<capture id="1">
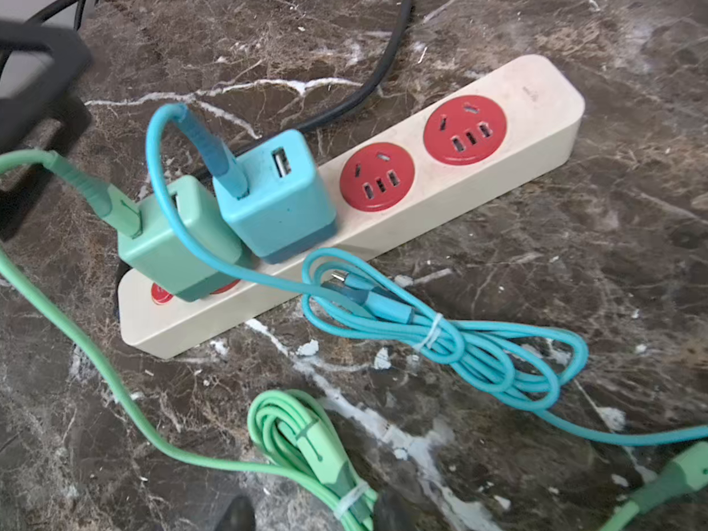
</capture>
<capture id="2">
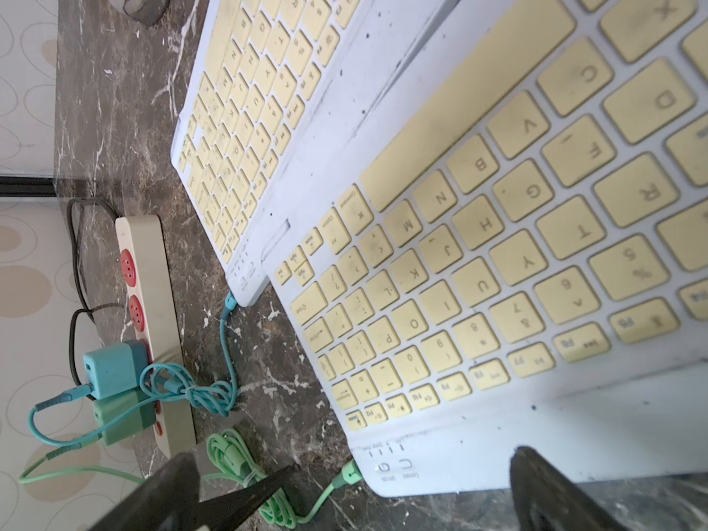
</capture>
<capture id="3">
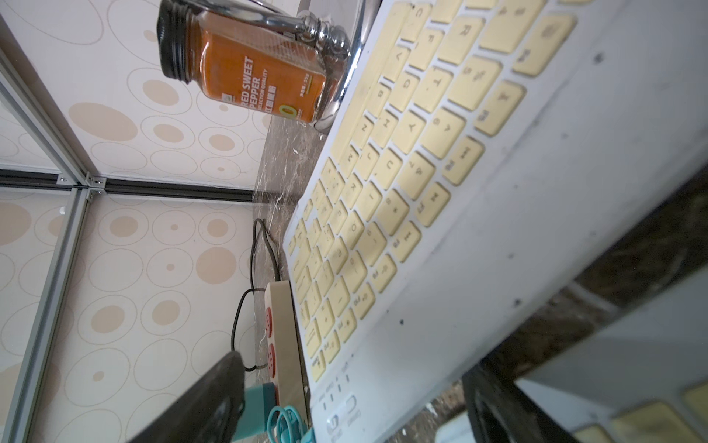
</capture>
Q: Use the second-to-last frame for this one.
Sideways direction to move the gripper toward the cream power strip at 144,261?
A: left
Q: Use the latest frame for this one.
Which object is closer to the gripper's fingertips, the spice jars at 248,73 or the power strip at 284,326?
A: the spice jars
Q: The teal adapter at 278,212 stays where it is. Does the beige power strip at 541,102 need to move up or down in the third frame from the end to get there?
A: down
